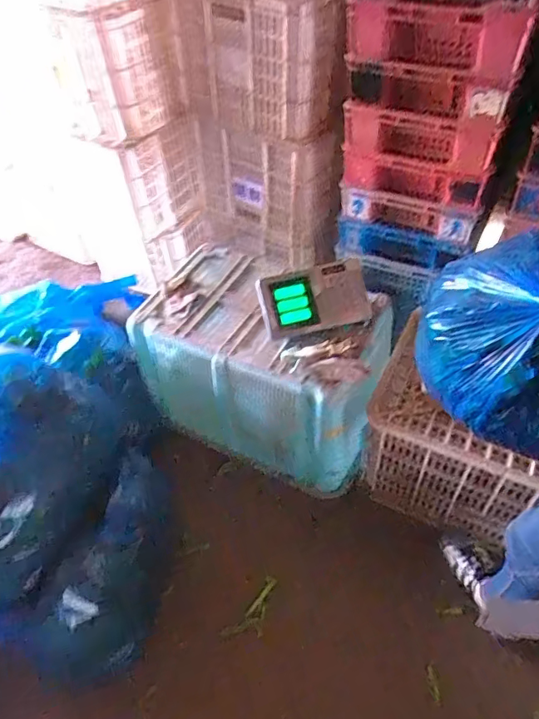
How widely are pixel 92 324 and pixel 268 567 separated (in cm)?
77.1

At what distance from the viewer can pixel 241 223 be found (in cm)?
154.6

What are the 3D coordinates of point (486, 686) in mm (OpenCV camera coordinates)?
(456, 686, 1081)

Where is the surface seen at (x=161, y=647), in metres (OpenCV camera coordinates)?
(-0.241, 0.644, 1.148)

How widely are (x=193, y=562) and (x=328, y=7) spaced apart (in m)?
1.300

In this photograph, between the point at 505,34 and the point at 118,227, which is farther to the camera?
the point at 118,227

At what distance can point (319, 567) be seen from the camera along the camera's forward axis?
4.164 ft

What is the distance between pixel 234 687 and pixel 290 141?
1.293m

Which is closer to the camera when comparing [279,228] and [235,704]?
[235,704]

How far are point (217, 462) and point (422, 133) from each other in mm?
932

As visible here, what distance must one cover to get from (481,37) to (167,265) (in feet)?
3.612

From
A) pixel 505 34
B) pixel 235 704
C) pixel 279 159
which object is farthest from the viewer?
pixel 279 159

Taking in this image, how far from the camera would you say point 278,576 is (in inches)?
50.02

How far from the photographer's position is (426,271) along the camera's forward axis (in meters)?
1.325

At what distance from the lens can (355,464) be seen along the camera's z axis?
137.0 centimetres

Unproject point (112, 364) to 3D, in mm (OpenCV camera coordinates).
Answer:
(-398, 14, 1304)

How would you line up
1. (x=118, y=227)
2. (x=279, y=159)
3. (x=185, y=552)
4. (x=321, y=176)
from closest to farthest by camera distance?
(x=185, y=552)
(x=279, y=159)
(x=321, y=176)
(x=118, y=227)

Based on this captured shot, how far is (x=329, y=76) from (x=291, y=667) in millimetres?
1408

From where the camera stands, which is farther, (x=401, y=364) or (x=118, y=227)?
(x=118, y=227)

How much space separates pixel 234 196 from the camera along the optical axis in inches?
62.04

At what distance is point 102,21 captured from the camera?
1105 mm

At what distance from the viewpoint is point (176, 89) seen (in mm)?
1427

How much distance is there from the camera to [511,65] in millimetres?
1000
